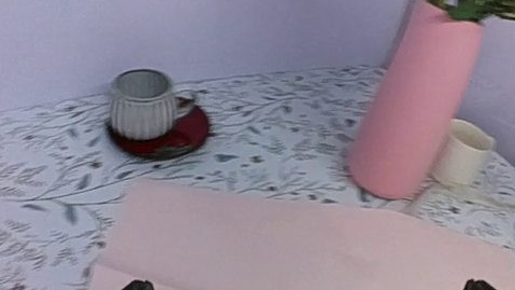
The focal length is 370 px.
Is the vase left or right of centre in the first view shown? Right.
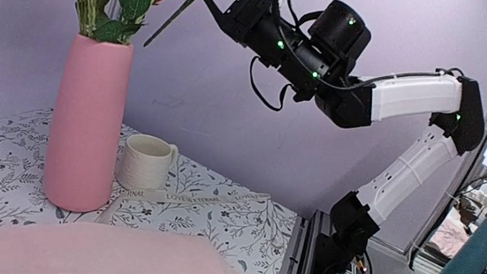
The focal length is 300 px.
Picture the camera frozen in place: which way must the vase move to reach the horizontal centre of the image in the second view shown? Right.
